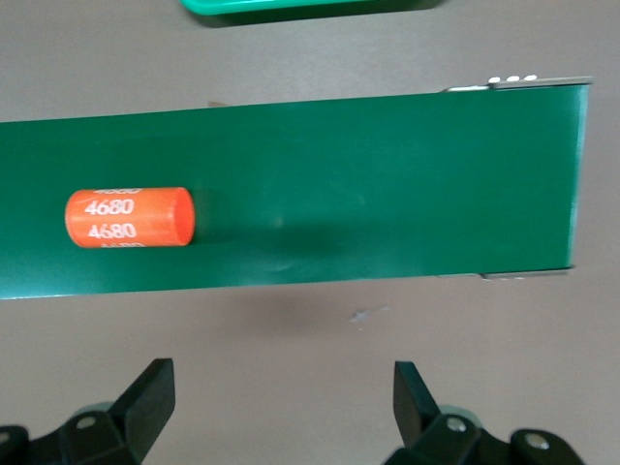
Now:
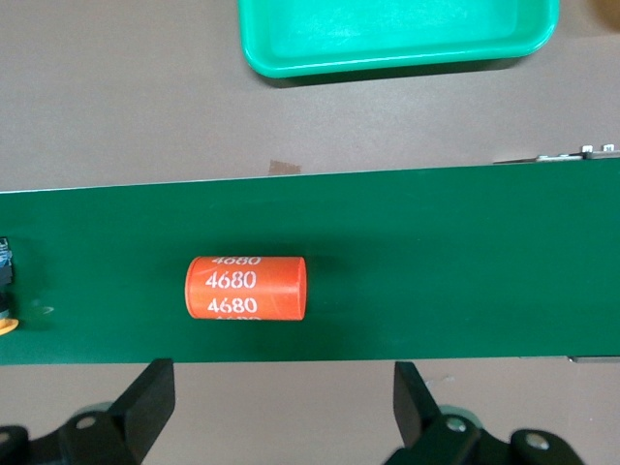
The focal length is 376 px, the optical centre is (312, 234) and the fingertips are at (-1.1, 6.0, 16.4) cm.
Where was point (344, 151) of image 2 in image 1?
[279, 91]
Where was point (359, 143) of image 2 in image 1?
[293, 83]
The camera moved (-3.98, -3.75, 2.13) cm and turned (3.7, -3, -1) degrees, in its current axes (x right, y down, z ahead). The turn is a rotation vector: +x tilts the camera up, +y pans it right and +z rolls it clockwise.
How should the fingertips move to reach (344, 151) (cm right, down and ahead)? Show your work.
Same point in image 1: (279, 91)
Lens distortion: small
Without the rotation = (279, 91) rotated by (-3.7, 3, 1) degrees = (302, 118)
Shift in x = 302 - 344 = -42 px
Pixels from centre = 302 - 312 = -10 px
Depth = (focal length * move right - pixels from centre * move ahead) / shift = (376 * (-3.98) - (-10) * 2.13) / (-42) = (-1496.48 - (-21.3)) / (-42) = -1475.18 / (-42) = 35.1 cm
Right of the camera = (x - centre x) * depth / focal length = (344 - 312) * 35.1 / 376 = 3.0 cm
Down from the camera = (y - centre y) * depth / focal length = (151 - 234) * 35.1 / 376 = -7.7 cm
From the fingertips = (right, down, depth) - fingertips = (3.0, -7.7, 35.1) - (-1.1, 6.0, 16.4) = (4.1, -13.7, 18.7) cm
Between the fingers? no
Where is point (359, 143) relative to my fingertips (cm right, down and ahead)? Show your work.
Same point in image 1: (293, 83)
Lens distortion: small
Without the rotation = (293, 83) rotated by (-3.7, 3, 1) degrees = (315, 111)
Shift in x = 315 - 359 = -44 px
Pixels from centre = 315 - 312 = 3 px
Depth = (focal length * move right - pixels from centre * move ahead) / shift = (376 * (-3.98) - 3 * 2.13) / (-44) = (-1496.48 - 6.39) / (-44) = -1502.87 / (-44) = 34.2 cm
Right of the camera = (x - centre x) * depth / focal length = (359 - 312) * 34.2 / 376 = 4.3 cm
Down from the camera = (y - centre y) * depth / focal length = (143 - 234) * 34.2 / 376 = -8.3 cm
From the fingertips = (right, down, depth) - fingertips = (4.3, -8.3, 34.2) - (-1.1, 6.0, 16.4) = (5.4, -14.3, 17.8) cm
Between the fingers? no
